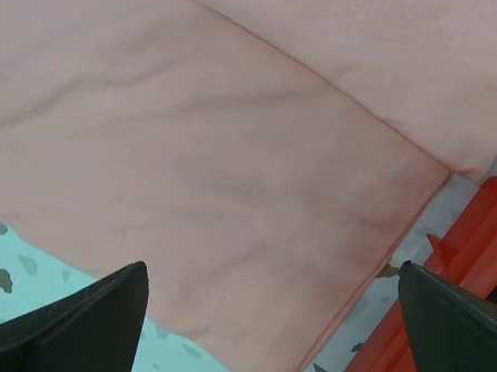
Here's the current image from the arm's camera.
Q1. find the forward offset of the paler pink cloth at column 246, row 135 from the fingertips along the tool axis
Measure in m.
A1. Roughly 0.098 meters ahead of the tips.

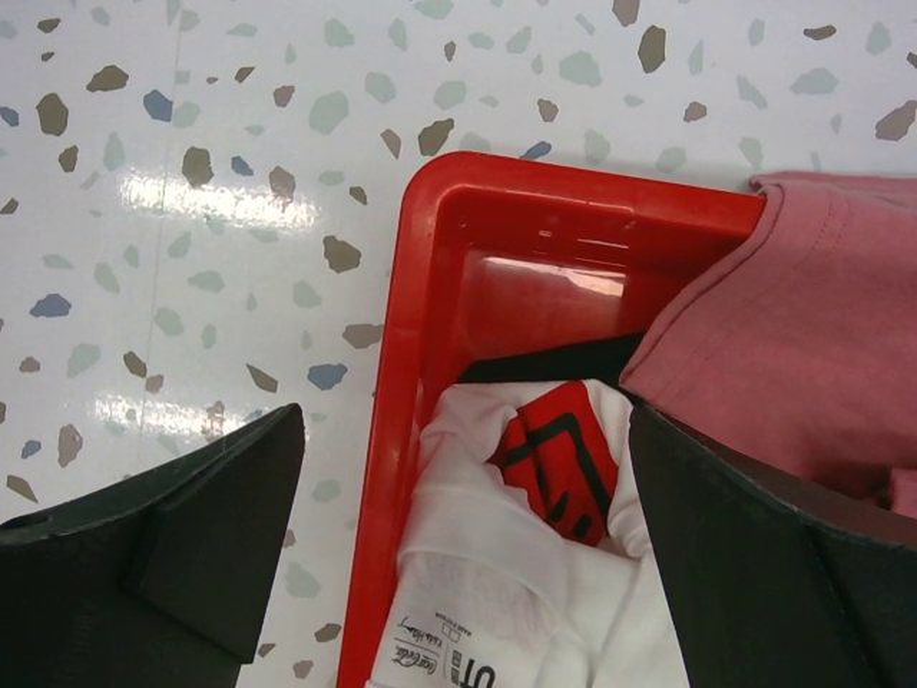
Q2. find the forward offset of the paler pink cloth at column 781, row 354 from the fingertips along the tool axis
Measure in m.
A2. Roughly 0.058 meters ahead of the tips.

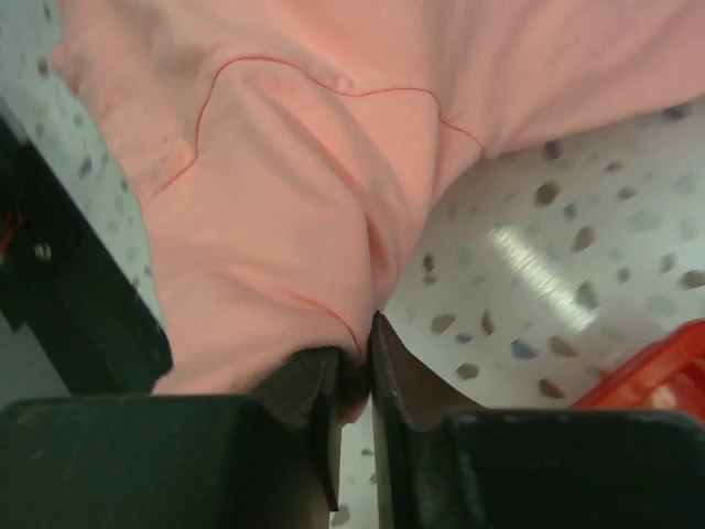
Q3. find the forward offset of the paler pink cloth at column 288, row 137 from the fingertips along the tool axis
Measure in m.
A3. Roughly 0.044 meters ahead of the tips.

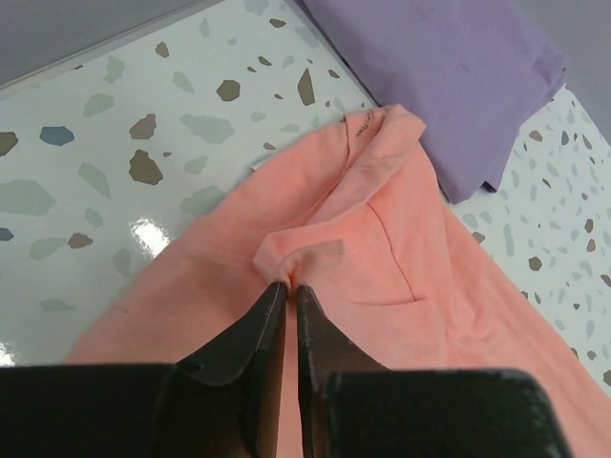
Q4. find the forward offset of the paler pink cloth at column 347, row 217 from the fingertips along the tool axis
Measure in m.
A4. Roughly 0.085 meters ahead of the tips.

